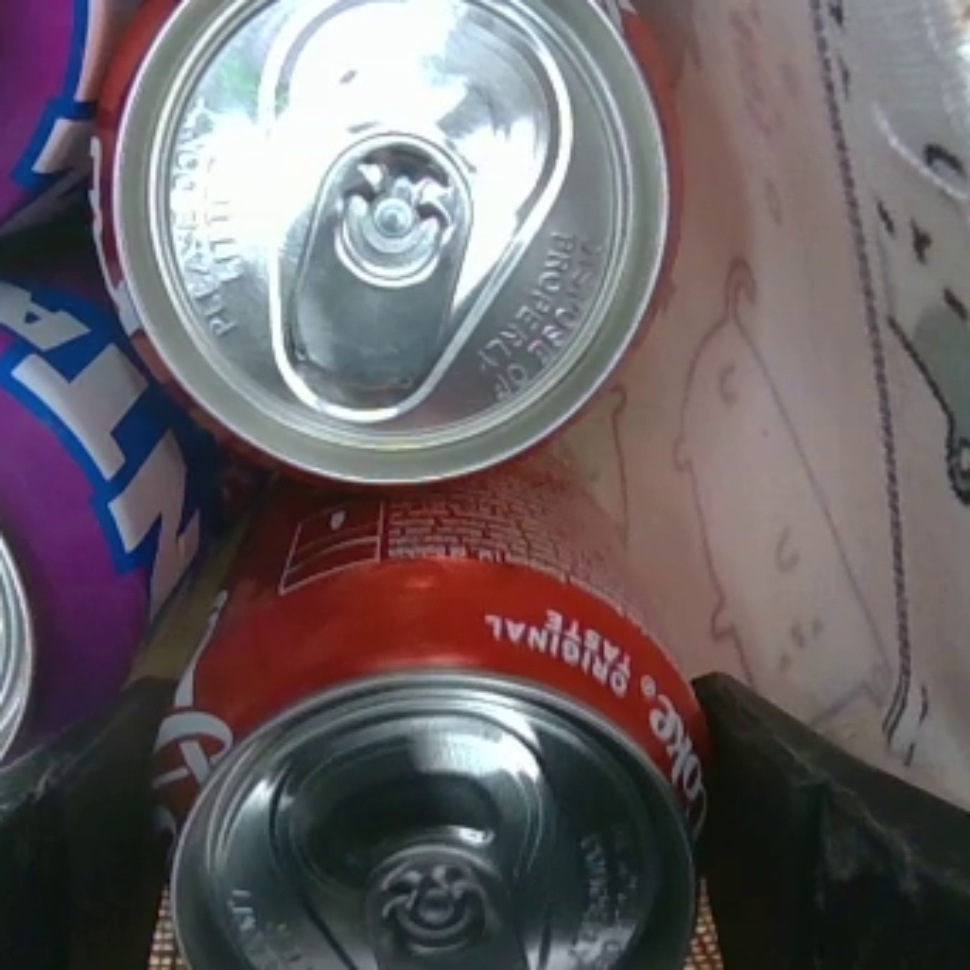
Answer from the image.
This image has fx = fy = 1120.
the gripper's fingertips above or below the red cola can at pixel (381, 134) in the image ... below
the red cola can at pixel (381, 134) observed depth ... 4.2 in
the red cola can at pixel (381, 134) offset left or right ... 0.2 in left
